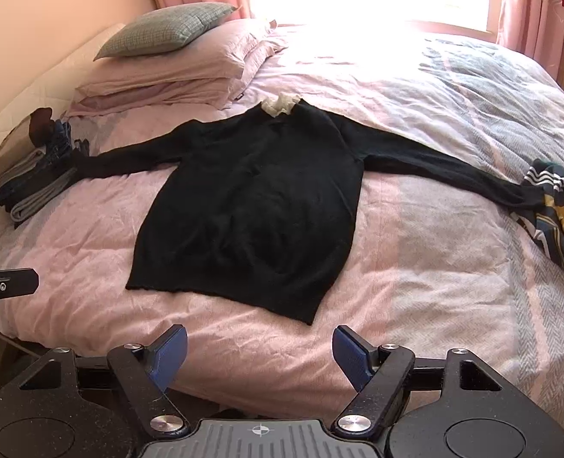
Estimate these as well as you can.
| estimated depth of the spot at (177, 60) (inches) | 34.9 |
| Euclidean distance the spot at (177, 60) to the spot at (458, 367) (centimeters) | 107.3 |
